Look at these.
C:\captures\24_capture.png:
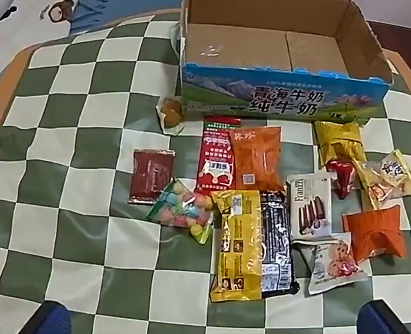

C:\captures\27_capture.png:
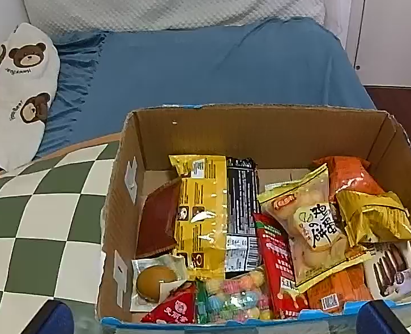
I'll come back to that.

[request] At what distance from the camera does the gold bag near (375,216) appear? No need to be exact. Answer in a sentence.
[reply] The distance from the camera to the gold bag near (375,216) comes out to 34cm.
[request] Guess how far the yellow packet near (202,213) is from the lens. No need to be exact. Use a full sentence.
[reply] The camera is separated from the yellow packet near (202,213) by 39cm.
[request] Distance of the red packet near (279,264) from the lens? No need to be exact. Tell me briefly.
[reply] The depth at the red packet near (279,264) is 36cm.
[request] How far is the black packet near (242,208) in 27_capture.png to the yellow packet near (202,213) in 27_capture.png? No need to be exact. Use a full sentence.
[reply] A straight line from the black packet near (242,208) in 27_capture.png to the yellow packet near (202,213) in 27_capture.png would be 5cm long.
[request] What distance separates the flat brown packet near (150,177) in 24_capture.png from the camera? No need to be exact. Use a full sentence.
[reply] From the lens, the flat brown packet near (150,177) in 24_capture.png is about 53cm away.
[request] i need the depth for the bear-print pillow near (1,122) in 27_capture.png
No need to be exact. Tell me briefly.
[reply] The depth of the bear-print pillow near (1,122) in 27_capture.png is 112cm.
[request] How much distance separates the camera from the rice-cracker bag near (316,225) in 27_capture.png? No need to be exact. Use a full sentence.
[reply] In camera coordinates, the rice-cracker bag near (316,225) in 27_capture.png has a depth of 35cm.
